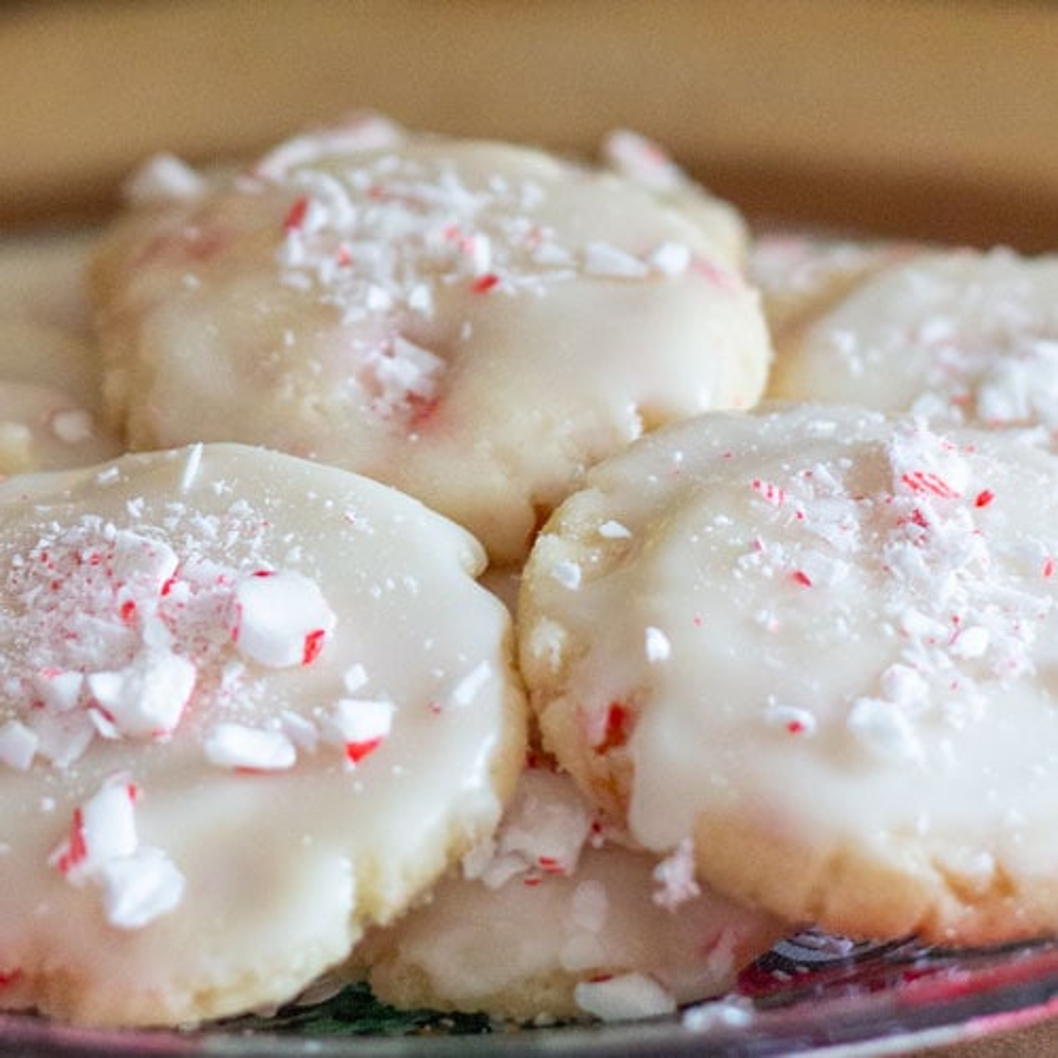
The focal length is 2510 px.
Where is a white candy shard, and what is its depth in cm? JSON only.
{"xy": [144, 695], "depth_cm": 18.7}
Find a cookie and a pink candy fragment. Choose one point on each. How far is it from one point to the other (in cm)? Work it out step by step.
Cookie: pixel (424, 316), depth ≈ 22.7 cm
Pink candy fragment: pixel (280, 618), depth ≈ 19.3 cm
Gap across the image ≈ 2.8 cm
Depth gap = 22.7 - 19.3 = 3.4 cm
Total distance = √(gap across the image² + depth gap²) = √(2.8² + 3.4²) = 4.4 cm
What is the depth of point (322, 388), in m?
0.22
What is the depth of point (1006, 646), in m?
0.19
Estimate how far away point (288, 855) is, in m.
0.18
